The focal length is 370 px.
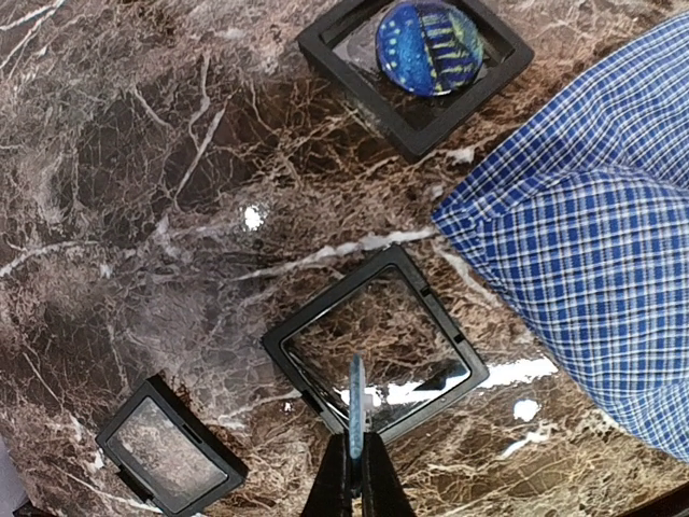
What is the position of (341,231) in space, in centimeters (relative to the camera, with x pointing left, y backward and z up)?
(-0.2, -15.0, 1.1)

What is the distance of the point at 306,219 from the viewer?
0.151 metres

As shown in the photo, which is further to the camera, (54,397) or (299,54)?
(54,397)

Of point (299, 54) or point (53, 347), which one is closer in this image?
point (299, 54)

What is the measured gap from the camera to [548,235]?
0.355 feet

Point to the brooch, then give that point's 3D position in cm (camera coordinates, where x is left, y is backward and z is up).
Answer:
[356, 404], at (-0.5, -8.9, -3.7)

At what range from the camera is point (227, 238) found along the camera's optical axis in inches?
6.11

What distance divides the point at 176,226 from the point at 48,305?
0.349 feet

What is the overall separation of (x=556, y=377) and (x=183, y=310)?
0.175 meters

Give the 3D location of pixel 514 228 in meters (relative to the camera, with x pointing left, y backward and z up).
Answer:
(-0.059, -0.114, 0.010)

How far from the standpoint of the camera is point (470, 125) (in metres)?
0.141

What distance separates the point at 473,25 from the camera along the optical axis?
0.402ft

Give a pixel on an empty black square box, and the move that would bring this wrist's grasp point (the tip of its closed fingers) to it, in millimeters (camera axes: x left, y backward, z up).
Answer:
[329, 310], offset (5, -54, 33)

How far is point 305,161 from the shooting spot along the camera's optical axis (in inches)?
5.89

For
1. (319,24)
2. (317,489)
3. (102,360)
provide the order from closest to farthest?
(317,489)
(319,24)
(102,360)

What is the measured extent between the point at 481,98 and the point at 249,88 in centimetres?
9.9

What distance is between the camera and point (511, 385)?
14.5 centimetres

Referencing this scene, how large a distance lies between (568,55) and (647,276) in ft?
0.361

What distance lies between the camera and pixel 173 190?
0.515 feet
